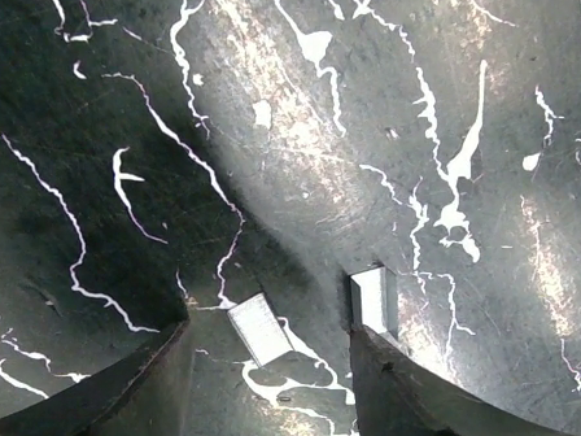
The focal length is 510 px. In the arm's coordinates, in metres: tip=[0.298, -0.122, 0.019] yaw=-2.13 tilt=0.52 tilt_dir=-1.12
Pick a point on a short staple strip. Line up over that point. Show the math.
Short staple strip: pixel (262, 328)
Where the gripper would land: (260, 318)
Offset right in the image: about 0.000 m
Offset up in the image: about -0.004 m
Image right, in the arm's axes = (cos(yaw), sin(yaw)) = (cos(-2.13), sin(-2.13)) = (-0.531, -0.848)
Image up, in the arm's axes = (-sin(yaw), cos(yaw)) = (0.848, -0.531)
Move = offset right * image right + offset up * image up = 0.000 * (-0.531, -0.848) + (-0.004) * (0.848, -0.531) = (-0.003, 0.002) m
Goal = tip + move = (0.298, -0.122) + (-0.003, 0.002) = (0.295, -0.120) m
Distance to move = sqrt((-0.003)^2 + 0.002^2) = 0.004 m
Lined up before moving (within 0.02 m)? 0.004 < 0.02, so yes
